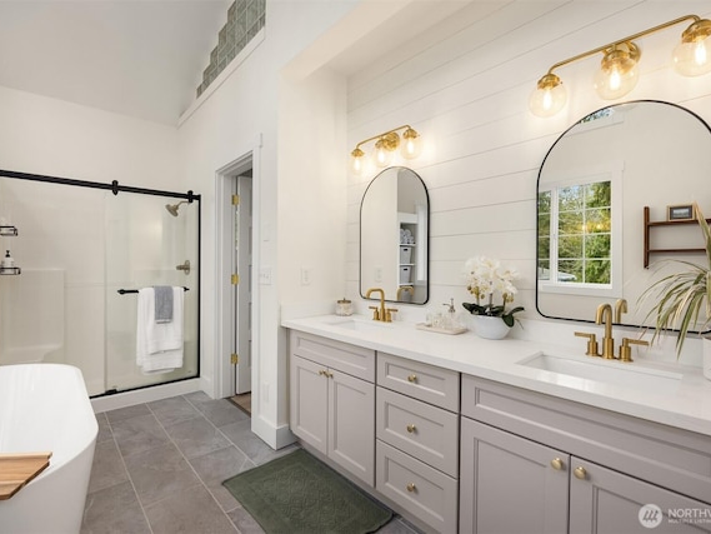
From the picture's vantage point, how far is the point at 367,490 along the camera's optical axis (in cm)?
195

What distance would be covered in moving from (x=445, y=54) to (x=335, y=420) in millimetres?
2262

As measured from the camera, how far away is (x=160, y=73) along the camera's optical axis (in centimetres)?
357

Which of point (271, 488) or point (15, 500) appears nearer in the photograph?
point (15, 500)

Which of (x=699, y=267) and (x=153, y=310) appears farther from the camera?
(x=153, y=310)

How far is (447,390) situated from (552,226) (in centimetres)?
92

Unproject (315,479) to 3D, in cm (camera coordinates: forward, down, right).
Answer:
(208, 123, -23)

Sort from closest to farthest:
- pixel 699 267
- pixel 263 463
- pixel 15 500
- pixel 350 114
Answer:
pixel 15 500 → pixel 699 267 → pixel 263 463 → pixel 350 114

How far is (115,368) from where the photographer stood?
3.19 metres

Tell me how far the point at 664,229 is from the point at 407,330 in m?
1.27

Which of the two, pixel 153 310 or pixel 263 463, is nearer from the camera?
pixel 263 463

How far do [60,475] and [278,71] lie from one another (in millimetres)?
2439

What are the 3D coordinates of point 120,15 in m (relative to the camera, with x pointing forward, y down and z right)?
(3.06, -2.15, -2.01)

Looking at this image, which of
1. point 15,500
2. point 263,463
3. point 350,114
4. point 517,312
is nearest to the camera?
point 15,500

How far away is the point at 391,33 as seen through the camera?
232cm

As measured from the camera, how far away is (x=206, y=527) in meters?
1.71

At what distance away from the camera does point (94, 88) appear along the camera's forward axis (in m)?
3.42

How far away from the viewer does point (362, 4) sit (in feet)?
6.07

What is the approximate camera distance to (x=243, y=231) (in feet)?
11.3

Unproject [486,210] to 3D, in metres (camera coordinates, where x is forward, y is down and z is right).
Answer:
(1.96, -0.31, 0.72)

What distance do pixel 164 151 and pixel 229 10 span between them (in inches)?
63.4

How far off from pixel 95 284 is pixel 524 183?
3.70 metres

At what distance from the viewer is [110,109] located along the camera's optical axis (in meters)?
3.62
